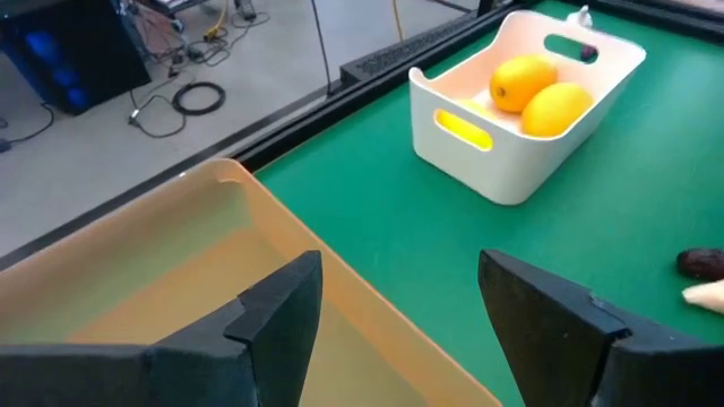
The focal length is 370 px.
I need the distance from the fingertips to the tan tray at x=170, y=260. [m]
Around 0.233 m.
